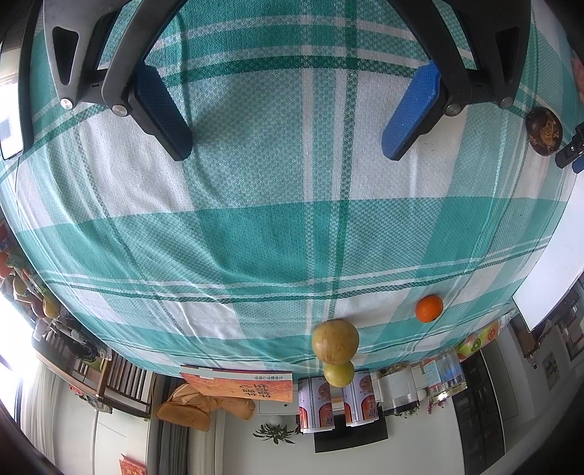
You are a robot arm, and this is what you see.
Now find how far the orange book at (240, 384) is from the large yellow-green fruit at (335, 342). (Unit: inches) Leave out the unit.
9.9
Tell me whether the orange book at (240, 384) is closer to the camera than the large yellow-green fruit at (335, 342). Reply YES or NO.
NO
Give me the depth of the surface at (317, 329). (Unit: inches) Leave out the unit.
8.4
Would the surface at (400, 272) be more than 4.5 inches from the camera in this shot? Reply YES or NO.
YES
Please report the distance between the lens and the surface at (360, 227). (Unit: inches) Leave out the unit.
5.8
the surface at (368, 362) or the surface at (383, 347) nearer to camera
surface at (383, 347)
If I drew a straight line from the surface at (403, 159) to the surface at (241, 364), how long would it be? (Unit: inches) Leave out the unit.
14.0
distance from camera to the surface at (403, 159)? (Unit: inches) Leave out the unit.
4.7
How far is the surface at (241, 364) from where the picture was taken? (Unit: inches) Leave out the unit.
12.1
